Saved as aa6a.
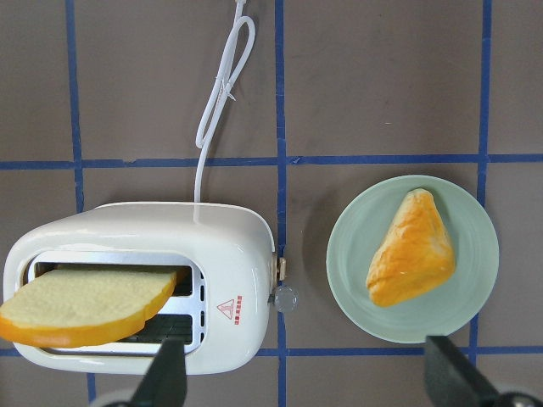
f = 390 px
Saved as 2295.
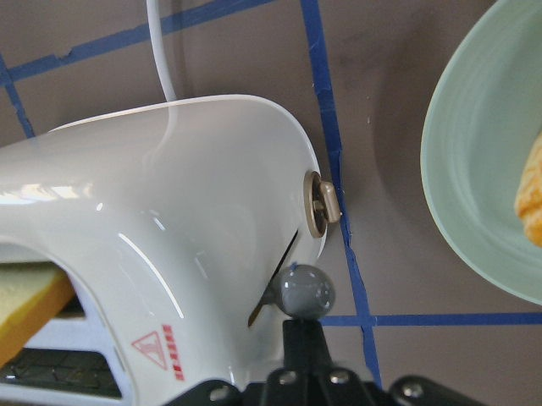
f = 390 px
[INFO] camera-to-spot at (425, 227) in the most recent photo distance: 0.262 m.
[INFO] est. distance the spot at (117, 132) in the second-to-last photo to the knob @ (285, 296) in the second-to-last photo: 0.287 m.
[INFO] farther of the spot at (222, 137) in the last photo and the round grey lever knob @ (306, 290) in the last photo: The spot at (222, 137) in the last photo.
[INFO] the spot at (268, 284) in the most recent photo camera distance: 0.156 m.
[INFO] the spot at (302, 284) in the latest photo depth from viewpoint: 0.151 m.
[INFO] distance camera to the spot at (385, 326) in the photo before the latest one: 0.474 m.
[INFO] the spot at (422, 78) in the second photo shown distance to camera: 0.227 m.
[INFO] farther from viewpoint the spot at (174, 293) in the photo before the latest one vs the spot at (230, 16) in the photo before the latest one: The spot at (230, 16) in the photo before the latest one.
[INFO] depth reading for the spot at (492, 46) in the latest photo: 0.199 m.
